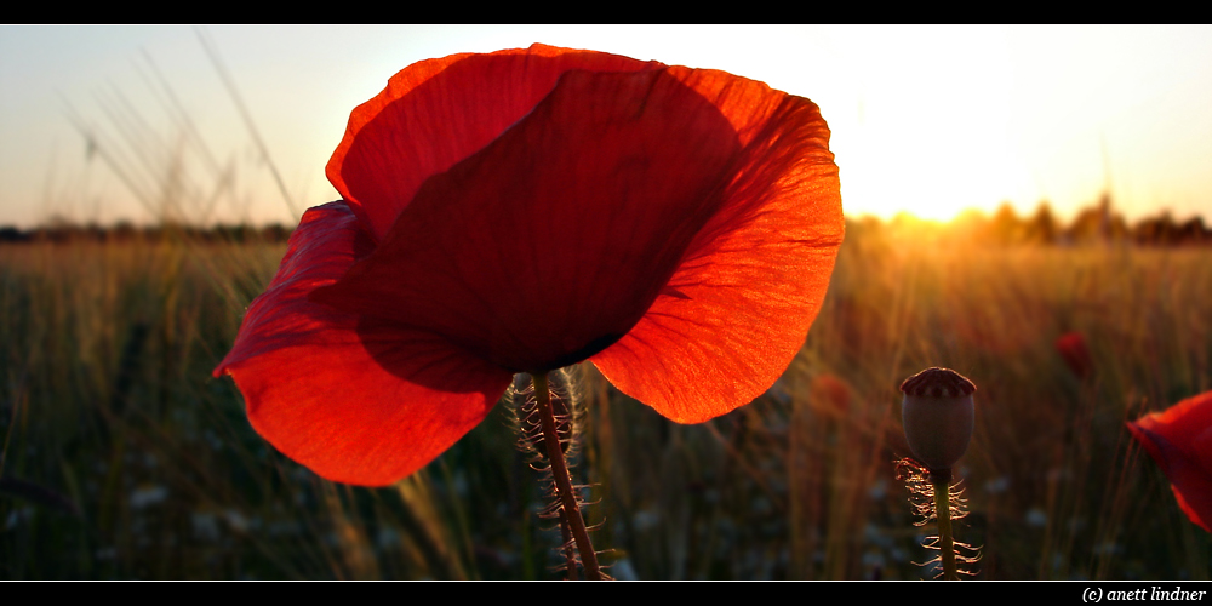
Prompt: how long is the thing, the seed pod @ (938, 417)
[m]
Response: 0.014 m.

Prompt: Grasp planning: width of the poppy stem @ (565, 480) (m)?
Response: 0.002 m.

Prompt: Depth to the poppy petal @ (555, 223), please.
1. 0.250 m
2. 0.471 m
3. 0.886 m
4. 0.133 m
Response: 4

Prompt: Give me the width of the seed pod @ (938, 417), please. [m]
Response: 0.010 m.

